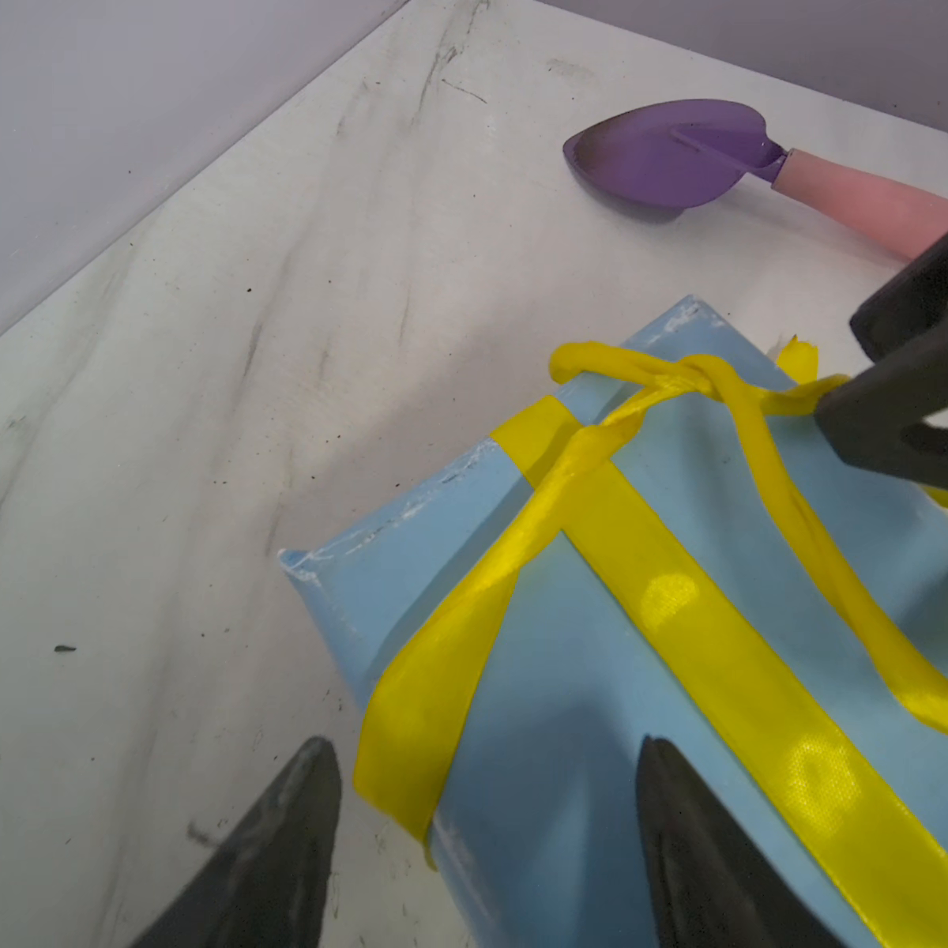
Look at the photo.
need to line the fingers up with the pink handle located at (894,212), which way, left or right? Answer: right
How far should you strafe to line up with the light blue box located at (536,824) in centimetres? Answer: right: 0.7
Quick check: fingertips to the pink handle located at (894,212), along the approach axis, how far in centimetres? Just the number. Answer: 19.5
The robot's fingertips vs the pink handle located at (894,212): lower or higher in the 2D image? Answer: lower
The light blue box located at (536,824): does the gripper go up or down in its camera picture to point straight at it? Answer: down
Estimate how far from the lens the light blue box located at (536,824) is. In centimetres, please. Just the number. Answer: 9.9
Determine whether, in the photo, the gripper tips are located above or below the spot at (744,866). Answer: above
